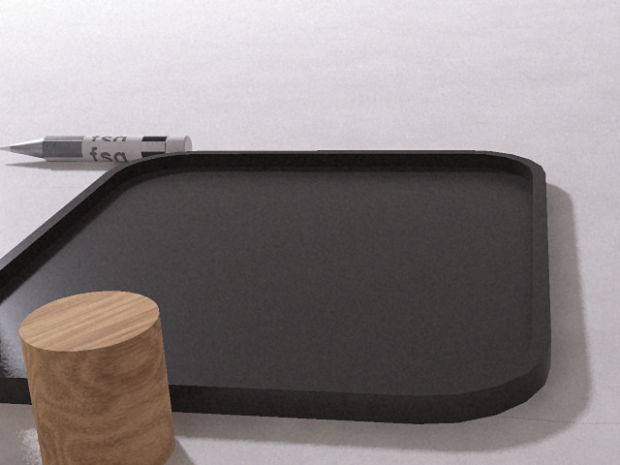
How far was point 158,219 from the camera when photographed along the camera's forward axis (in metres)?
0.61

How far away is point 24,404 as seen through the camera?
0.42 m

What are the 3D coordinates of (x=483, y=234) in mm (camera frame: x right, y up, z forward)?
(92, -1, 558)

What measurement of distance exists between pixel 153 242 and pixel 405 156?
186 mm

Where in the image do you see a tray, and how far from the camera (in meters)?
(312, 279), 0.516 meters

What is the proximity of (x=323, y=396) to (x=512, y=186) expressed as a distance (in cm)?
27.7

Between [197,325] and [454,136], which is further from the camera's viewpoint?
[454,136]

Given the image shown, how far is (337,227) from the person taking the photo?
0.58 metres

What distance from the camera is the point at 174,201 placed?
643 millimetres

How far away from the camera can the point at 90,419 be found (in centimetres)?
35.4

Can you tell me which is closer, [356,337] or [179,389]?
[179,389]

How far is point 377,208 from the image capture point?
0.61 meters

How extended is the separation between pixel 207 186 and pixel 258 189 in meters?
0.04

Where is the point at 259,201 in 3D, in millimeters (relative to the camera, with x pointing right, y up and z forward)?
(-31, 19, 633)

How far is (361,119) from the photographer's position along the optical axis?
0.81m

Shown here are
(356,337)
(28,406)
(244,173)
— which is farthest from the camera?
(244,173)

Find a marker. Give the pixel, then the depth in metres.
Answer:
[101, 147], 0.733 metres

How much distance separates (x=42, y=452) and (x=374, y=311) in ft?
0.55

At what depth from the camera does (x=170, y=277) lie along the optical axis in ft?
1.74
